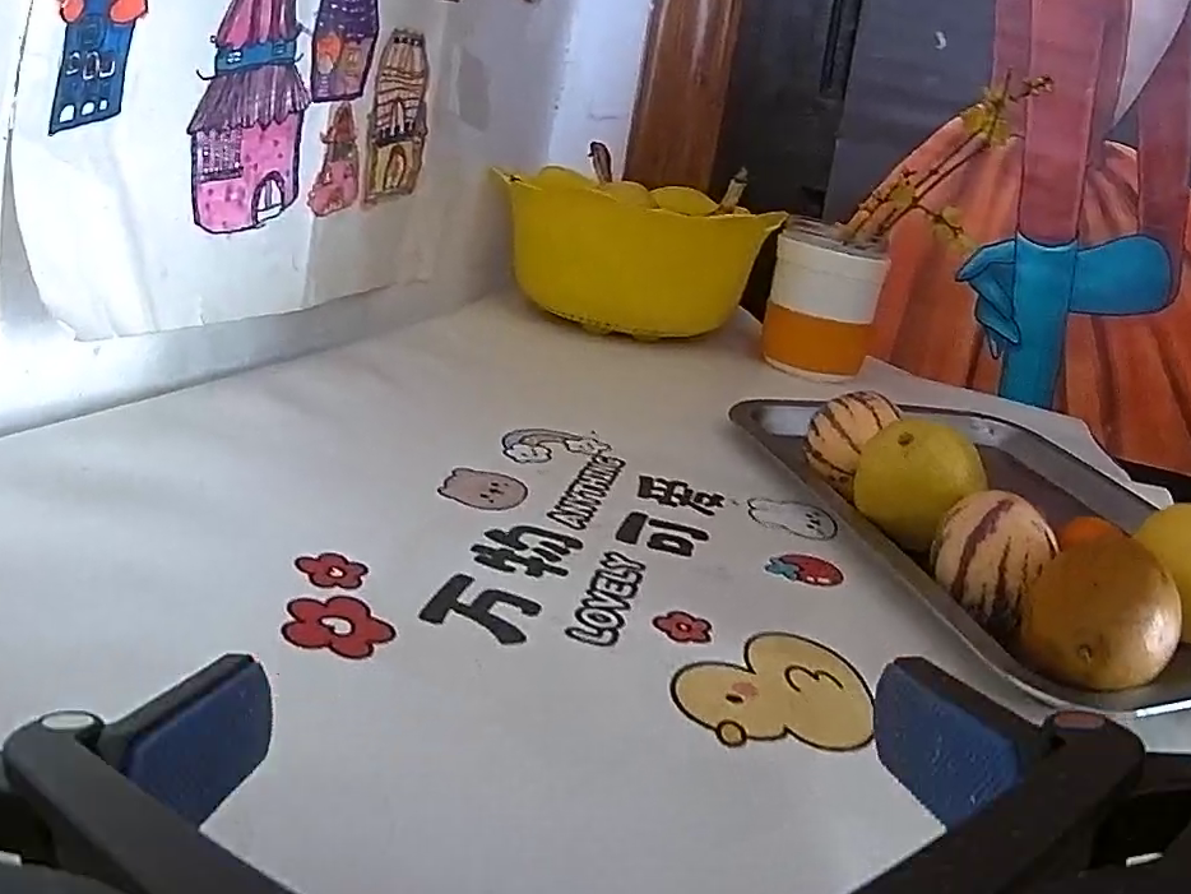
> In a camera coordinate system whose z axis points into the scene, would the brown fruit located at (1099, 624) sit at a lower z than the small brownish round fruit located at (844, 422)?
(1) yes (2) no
(1) yes
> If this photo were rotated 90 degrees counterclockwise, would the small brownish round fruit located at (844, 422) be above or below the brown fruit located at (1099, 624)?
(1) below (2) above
(1) below
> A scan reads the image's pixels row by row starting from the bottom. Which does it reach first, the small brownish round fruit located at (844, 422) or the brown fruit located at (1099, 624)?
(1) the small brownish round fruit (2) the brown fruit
(2) the brown fruit
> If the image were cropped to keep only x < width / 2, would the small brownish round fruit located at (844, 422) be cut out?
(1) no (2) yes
(2) yes
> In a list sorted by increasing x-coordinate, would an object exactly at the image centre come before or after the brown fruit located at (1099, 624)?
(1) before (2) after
(1) before
